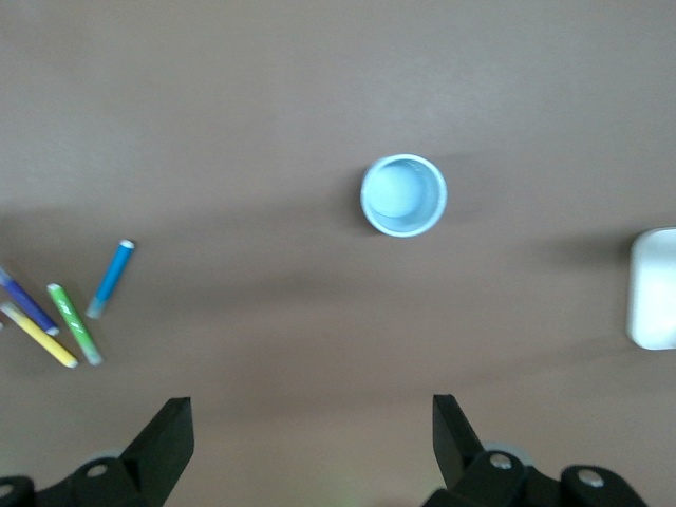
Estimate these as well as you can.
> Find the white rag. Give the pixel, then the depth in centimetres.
Not visible.
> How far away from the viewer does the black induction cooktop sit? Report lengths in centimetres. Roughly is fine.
Not found.
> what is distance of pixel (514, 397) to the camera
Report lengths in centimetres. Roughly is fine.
60
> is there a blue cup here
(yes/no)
Yes.
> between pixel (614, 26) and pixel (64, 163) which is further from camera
pixel (64, 163)
